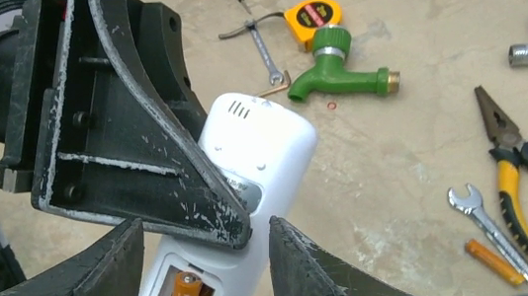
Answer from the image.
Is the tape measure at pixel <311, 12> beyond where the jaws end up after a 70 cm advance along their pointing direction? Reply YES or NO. NO.
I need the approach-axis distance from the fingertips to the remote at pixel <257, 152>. 2.8 cm.
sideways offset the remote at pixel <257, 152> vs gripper Right by 2.0 cm.
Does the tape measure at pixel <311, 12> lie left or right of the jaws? Right.
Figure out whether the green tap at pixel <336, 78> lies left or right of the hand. Right.
